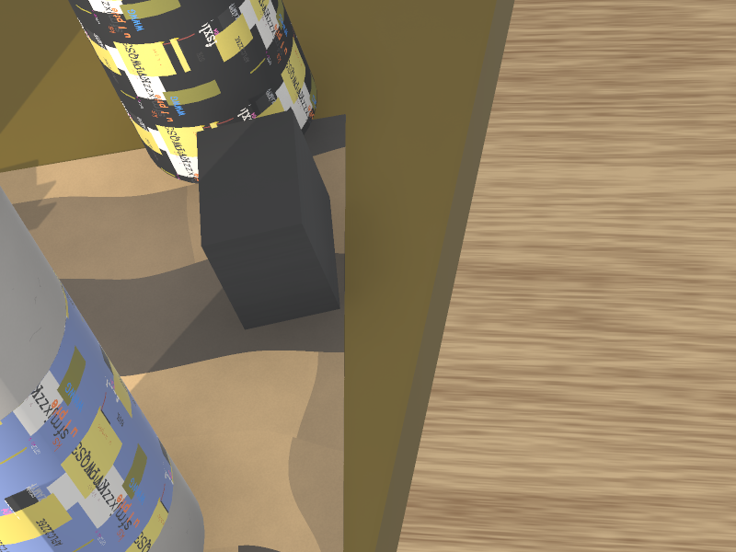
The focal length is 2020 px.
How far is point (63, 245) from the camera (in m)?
0.928
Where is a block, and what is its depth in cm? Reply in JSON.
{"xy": [267, 220], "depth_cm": 82.5}
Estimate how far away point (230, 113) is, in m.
0.884
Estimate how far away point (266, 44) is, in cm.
87.5
